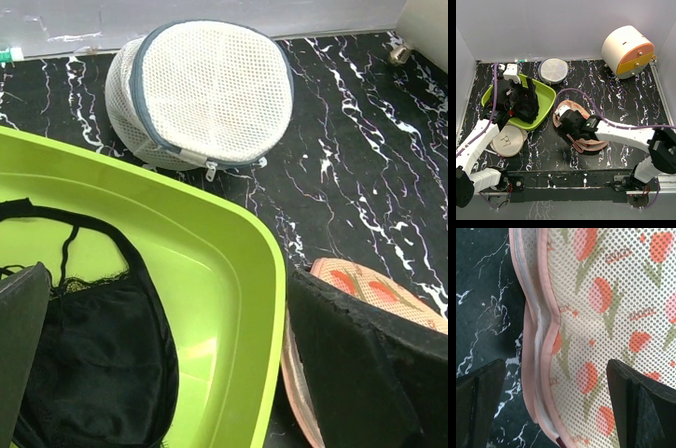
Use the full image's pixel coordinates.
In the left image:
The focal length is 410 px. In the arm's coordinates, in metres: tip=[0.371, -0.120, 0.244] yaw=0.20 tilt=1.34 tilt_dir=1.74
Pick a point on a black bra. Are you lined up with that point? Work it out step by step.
Black bra: at (103, 365)
Going straight down, the gripper lands at: (136, 360)
Error right in the picture ≈ -0.025 m
Error up in the picture ≈ -0.004 m
Picture right, in the arm's axes = (cos(yaw), sin(yaw)) = (cos(0.20), sin(0.20)) = (0.980, 0.199)
Picture up, in the arm's axes = (-sin(yaw), cos(yaw)) = (-0.199, 0.980)
Move = error right · picture right + error up · picture up = -0.025 · (0.980, 0.199) + (-0.004) · (-0.199, 0.980) = (-0.024, -0.009) m
Target = tip + move = (0.371, -0.120) + (-0.024, -0.009) = (0.347, -0.129) m
Length of the move = √((-0.024)² + (-0.009)²) = 0.026 m
Lined up (within 0.02 m)? 0.026 ≥ 0.02, so no
